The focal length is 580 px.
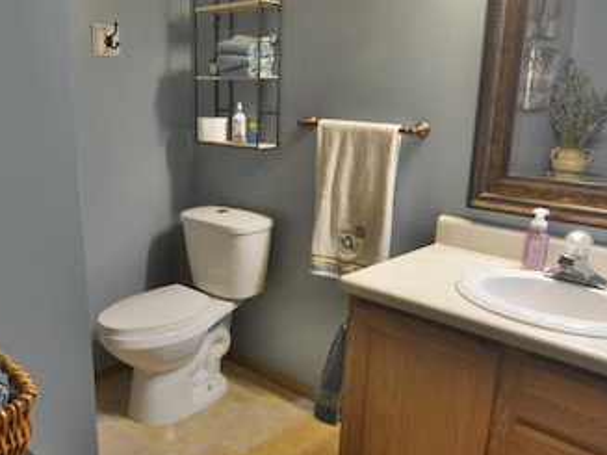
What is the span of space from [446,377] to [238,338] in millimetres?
1472

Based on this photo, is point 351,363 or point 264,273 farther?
point 264,273

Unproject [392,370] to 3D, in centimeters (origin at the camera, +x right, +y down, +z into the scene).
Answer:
(23, 38, 157)

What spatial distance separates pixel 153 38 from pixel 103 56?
0.26 meters

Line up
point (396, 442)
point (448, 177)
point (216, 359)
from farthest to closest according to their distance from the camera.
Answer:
point (216, 359)
point (448, 177)
point (396, 442)

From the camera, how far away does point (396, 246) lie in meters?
2.12

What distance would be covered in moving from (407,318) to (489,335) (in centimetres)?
22

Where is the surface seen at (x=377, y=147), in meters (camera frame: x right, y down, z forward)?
(0.24, -0.27, 2.04)

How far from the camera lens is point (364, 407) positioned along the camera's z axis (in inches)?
65.2

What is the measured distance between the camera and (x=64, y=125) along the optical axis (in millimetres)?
1258

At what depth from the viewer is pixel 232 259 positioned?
7.82 feet

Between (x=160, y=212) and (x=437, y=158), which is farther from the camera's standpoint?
(x=160, y=212)

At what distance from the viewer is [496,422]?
1.39 metres

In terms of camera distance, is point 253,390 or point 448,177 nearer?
point 448,177

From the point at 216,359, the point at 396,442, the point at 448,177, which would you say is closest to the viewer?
the point at 396,442

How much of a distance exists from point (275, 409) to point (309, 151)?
1.08m

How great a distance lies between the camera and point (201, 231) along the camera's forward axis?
2445 mm

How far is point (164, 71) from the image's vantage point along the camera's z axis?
256cm

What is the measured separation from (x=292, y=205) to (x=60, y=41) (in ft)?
4.34

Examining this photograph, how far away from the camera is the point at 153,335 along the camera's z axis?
2.08 m

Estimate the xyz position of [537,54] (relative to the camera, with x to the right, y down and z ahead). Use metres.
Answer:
(0.64, -0.48, 1.73)

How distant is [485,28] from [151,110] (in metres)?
1.41

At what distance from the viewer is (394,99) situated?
205cm
